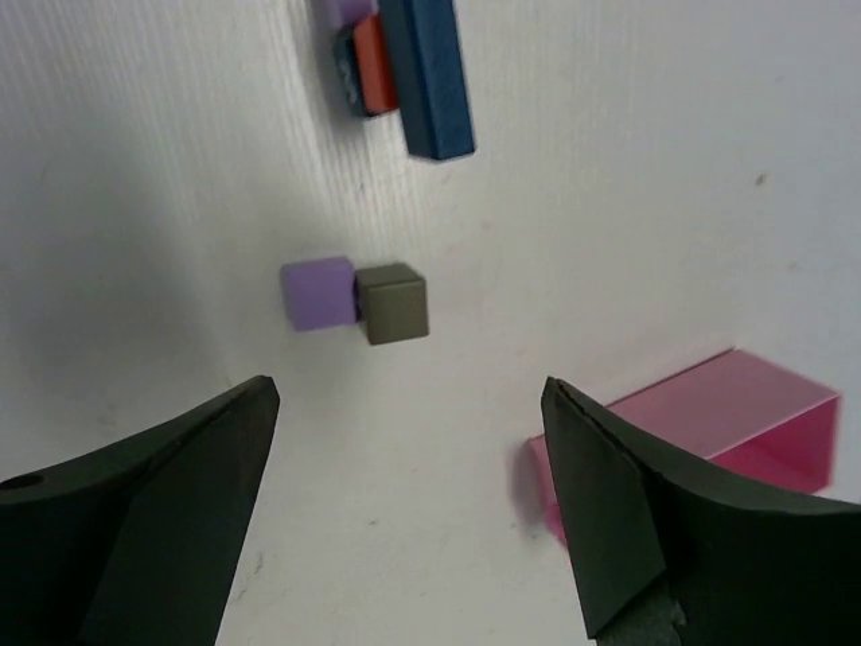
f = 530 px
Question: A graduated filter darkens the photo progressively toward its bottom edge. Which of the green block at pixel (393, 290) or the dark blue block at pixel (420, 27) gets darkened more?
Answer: the green block

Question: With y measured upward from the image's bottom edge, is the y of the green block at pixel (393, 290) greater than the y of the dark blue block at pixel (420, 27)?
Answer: no

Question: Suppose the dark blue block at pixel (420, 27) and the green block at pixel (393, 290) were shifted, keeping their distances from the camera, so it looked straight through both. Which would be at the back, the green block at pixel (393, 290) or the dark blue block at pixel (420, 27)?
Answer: the green block

